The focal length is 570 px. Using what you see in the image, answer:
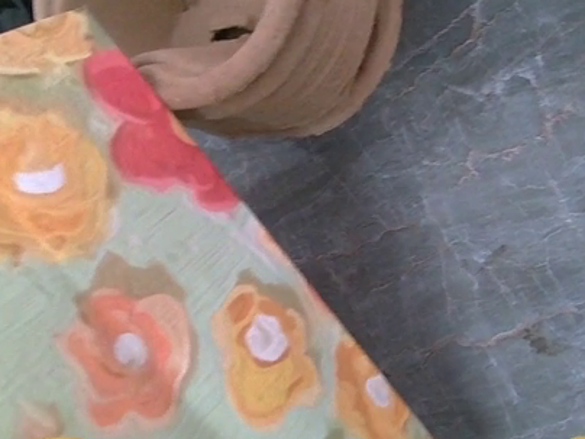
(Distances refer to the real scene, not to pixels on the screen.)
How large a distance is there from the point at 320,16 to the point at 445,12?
0.101 metres

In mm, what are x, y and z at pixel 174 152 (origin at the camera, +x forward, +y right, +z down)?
(151, -31, -17)

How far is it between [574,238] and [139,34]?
17.2 cm

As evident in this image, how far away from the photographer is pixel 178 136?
0.153 metres

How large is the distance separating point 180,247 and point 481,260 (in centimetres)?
12.7

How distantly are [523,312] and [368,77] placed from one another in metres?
0.108

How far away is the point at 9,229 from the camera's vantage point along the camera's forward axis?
12.9 cm

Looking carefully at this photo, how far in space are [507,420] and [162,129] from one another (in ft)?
0.552

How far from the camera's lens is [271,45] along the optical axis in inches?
5.44

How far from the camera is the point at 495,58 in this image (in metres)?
0.217

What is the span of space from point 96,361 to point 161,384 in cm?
1.6

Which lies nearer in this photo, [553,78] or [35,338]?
[35,338]

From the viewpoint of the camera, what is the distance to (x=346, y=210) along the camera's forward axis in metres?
0.249

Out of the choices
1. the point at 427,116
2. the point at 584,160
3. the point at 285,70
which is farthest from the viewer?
the point at 427,116

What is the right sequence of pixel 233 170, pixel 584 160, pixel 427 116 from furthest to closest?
pixel 233 170
pixel 427 116
pixel 584 160

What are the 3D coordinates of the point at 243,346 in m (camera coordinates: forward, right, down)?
(0.144, -0.012, 0.033)

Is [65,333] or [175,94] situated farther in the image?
[175,94]

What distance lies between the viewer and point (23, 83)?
0.140 metres

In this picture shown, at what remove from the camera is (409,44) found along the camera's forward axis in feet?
0.770

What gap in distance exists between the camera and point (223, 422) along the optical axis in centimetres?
13.6

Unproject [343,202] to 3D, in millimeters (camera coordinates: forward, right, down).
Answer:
(250, 23, -7)

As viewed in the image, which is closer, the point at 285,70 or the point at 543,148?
the point at 285,70

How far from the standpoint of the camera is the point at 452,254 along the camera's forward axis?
0.739ft
